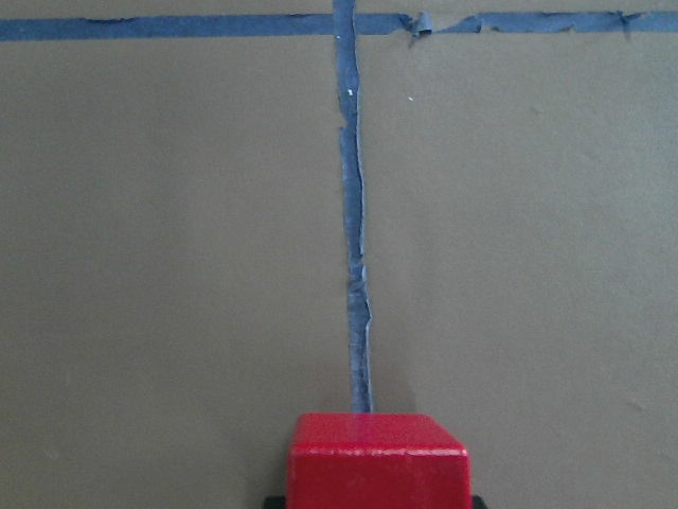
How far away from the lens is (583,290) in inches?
7.93

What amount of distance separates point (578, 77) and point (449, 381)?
0.14 m

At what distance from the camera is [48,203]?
0.20 metres

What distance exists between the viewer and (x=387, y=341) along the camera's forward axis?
19.4cm

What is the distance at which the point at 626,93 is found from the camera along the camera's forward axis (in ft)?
0.71

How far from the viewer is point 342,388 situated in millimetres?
190

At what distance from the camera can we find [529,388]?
0.19 m

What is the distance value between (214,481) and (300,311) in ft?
0.23

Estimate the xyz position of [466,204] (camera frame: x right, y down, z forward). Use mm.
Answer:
(53, -22, 204)

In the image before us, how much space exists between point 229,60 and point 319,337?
0.12 m

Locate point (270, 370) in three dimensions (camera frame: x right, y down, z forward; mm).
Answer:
(-26, 44, 190)

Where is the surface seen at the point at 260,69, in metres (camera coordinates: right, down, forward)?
(-0.034, -0.080, 0.209)

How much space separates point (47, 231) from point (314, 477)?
14.2 cm

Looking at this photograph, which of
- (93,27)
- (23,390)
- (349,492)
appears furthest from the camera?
(93,27)

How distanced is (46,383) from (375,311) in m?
0.13

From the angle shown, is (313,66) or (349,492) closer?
(349,492)

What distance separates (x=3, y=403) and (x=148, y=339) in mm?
57

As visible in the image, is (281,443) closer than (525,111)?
Yes

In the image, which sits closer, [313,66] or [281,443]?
[281,443]

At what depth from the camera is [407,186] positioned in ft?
0.67

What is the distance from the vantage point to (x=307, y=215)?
20.1cm

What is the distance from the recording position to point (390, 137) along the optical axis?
0.681 feet

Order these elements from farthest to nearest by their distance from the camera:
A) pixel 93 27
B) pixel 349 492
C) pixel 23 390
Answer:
1. pixel 93 27
2. pixel 23 390
3. pixel 349 492
